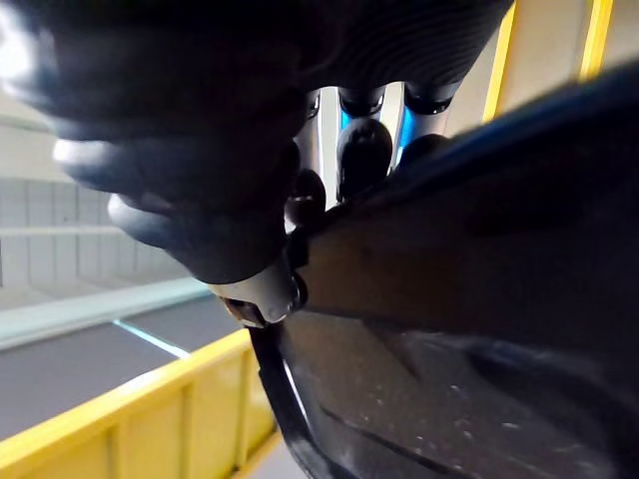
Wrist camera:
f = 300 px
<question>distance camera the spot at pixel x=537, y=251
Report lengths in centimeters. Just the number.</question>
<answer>7.2</answer>
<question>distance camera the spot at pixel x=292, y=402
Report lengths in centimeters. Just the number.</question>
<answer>18.9</answer>
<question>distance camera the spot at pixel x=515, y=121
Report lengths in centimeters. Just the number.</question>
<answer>6.3</answer>
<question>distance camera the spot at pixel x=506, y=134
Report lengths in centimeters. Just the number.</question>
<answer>6.4</answer>
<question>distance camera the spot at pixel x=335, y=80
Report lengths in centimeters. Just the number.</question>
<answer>7.0</answer>
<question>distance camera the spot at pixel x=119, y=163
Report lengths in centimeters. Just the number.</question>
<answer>4.9</answer>
